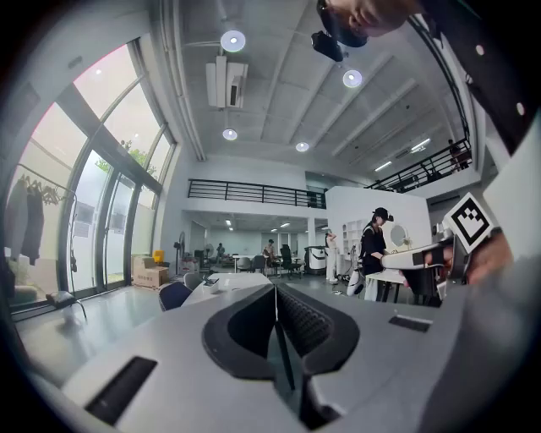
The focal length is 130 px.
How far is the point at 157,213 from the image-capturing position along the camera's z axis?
9.689 ft

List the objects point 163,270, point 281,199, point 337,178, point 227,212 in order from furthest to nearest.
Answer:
1. point 337,178
2. point 281,199
3. point 227,212
4. point 163,270

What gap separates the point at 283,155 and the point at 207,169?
3.594 meters

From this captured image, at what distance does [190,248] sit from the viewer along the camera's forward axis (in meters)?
5.571

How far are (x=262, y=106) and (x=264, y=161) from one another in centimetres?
235.9

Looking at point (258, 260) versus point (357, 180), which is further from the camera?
point (357, 180)

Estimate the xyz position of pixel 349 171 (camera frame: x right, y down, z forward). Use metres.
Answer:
(4.586, -2.902, 6.886)

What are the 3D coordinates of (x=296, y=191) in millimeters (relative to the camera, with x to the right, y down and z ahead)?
(999, -1233, 5663)

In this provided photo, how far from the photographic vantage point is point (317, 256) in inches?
172.78

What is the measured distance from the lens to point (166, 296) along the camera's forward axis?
1.990 feet

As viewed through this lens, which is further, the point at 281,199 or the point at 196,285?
the point at 281,199

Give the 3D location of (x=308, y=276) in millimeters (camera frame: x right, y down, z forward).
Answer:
(1179, 2030, 4155)

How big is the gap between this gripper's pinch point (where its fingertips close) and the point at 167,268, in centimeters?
361.9

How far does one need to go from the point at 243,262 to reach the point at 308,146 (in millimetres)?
4871

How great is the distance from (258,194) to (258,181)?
2.040 feet

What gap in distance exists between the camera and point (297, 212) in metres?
5.350

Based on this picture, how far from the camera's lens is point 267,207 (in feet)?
16.662

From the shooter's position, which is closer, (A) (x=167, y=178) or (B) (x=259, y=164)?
(A) (x=167, y=178)

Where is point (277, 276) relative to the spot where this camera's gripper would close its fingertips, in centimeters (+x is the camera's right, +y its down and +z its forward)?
(11.6, 200.4, 424.2)

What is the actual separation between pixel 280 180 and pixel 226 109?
3.612 m

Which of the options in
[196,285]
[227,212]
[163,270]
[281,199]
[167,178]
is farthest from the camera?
[281,199]

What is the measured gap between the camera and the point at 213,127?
4355 mm

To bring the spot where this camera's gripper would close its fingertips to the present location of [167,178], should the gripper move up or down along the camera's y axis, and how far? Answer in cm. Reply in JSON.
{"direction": "up", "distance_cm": 132.6}

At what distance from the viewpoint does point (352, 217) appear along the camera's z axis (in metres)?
4.196

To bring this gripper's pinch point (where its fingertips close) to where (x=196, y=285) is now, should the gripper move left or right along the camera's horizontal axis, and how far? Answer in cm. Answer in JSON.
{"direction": "left", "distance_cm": 82.4}

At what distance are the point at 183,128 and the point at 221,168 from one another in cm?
217.5

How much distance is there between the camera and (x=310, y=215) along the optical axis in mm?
5476
